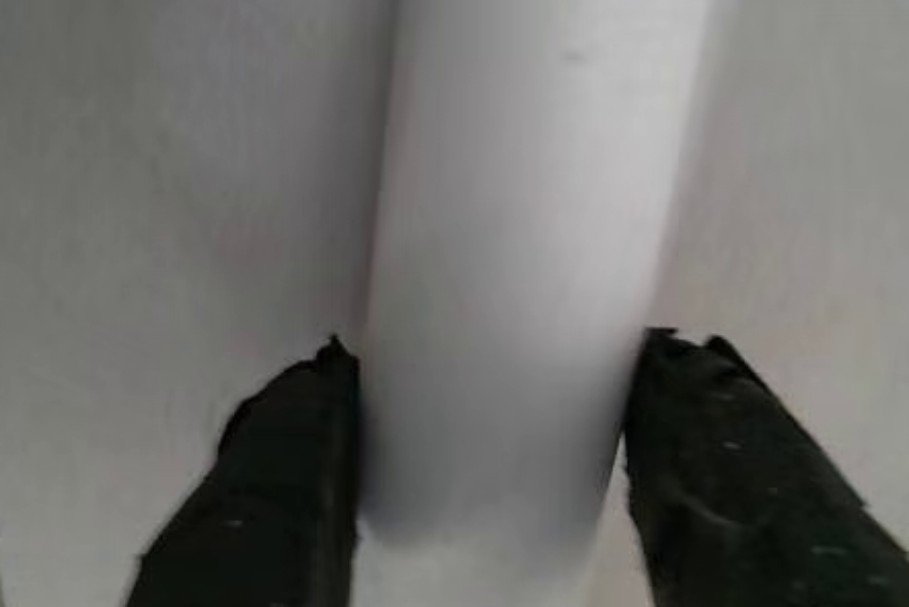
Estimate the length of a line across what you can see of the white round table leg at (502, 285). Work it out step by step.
True size ≈ 2.9 cm
Opposite edges: (371, 272), (647, 301)
Apparent size = √((647 - 371)² + (301 - 272)²) = 278 px
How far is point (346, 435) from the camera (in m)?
0.09
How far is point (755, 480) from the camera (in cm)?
6.9
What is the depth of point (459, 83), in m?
0.08
